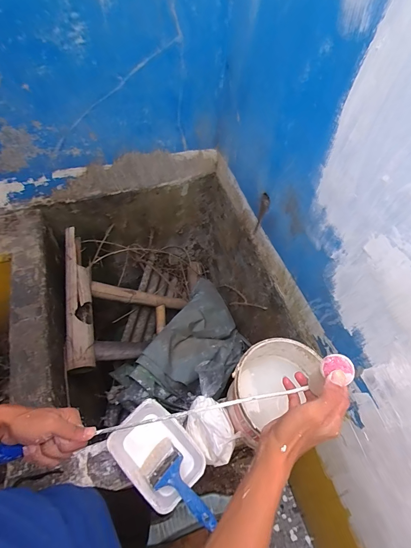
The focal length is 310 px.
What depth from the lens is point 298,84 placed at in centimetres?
57.1

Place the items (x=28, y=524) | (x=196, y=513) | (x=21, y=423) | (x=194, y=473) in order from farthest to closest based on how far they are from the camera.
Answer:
(x=194, y=473) > (x=196, y=513) > (x=21, y=423) > (x=28, y=524)

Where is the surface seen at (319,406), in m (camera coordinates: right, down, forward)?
(0.123, 0.143, 0.329)

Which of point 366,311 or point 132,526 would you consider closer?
point 366,311

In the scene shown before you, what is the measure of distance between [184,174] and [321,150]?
2.024 feet

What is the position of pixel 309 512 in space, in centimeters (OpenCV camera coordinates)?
(38.4, 87.9, 112.5)

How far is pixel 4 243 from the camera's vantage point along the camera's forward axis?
3.119 feet

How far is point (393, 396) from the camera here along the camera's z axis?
1.758ft

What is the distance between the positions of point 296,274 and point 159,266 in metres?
0.77

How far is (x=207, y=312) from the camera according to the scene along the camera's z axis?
1138mm

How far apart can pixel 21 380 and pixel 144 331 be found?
2.039 ft

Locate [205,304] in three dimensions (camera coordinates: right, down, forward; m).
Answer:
(0.001, 0.115, 1.163)

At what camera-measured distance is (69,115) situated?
0.81 meters

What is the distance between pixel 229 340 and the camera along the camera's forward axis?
3.686ft

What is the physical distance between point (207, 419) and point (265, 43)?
2.701ft

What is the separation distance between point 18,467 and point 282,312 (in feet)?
2.36

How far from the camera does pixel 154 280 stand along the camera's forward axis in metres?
1.37

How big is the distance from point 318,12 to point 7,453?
80.6 centimetres

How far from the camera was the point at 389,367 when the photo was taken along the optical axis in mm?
524

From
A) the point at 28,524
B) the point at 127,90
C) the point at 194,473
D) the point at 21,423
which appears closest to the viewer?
the point at 28,524

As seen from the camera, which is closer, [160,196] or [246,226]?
[246,226]

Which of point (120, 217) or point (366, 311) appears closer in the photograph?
point (366, 311)

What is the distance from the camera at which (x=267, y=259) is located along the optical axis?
88.9 centimetres
